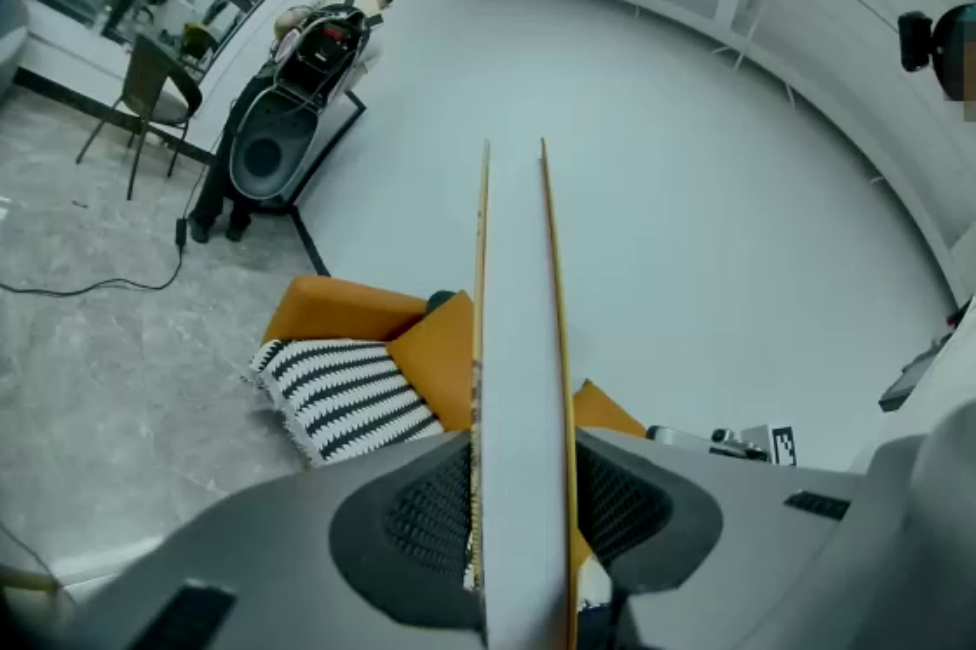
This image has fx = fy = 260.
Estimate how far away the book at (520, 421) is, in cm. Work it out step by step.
True size ≈ 3.8 cm
Edge pixels: (473, 422), (574, 420)
Apparent size = √((574 − 473)² + (422 − 420)²) = 101 px
Depth = focal length × true size / apparent size = 260 × 3.8 / 101 = 9.8 cm
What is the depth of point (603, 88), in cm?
118.2
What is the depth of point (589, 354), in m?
1.061
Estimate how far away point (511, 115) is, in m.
1.279
